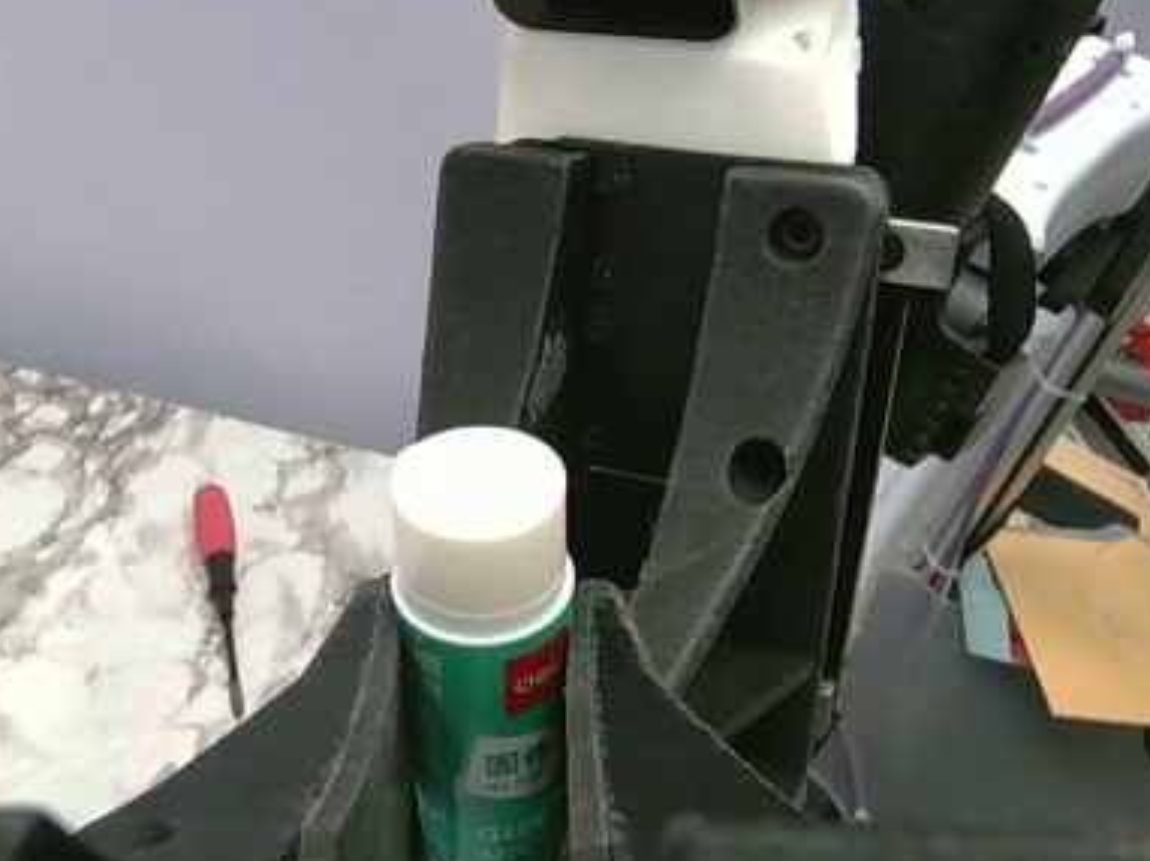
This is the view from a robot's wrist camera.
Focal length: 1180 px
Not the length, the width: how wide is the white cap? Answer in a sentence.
Width-wise, the white cap comes in at 1.7 cm.
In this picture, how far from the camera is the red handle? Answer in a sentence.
Judging by eye, the red handle is 66.3 cm from the camera.
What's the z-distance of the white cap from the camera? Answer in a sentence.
In camera coordinates, the white cap has a depth of 11.3 cm.
